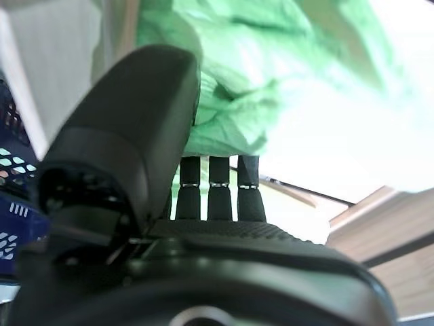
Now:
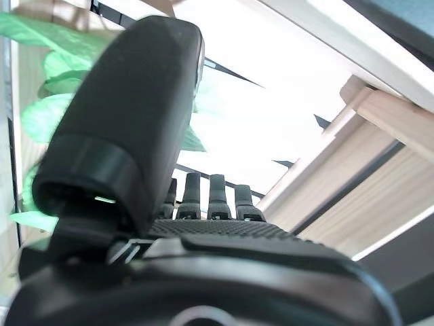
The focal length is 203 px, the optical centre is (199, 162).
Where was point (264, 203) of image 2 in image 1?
[392, 184]
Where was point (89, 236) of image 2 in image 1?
on the gripper
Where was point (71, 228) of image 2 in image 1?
on the gripper
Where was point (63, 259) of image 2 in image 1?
on the gripper
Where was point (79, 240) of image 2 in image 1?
on the gripper
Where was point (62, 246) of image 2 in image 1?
on the gripper
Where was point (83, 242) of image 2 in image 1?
on the gripper
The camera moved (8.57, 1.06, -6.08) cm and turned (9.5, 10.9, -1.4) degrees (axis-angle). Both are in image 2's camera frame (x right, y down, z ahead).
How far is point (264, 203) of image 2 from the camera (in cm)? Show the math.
Match in image 1: (392, 184)
Lens distortion: small
With the camera's turn undone = (392, 184) rotated by (-9.5, -10.9, 1.4) degrees = (333, 217)
Parallax in x = 333 − 264 = 69 px
Pixels from centre = 333 − 199 = 134 px
Depth = (focal length × move right − pixels from centre × move ahead) ÷ parallax = (203 × 8.57 − 134 × (-6.08)) ÷ 69 = (1739.71 − (-814.72)) ÷ 69 = 2554.43 ÷ 69 = 37.0 cm
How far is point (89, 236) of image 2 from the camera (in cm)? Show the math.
Match in image 1: it moves with the camera, so can't triangulate
Depth by eye ≈ 5.1 cm
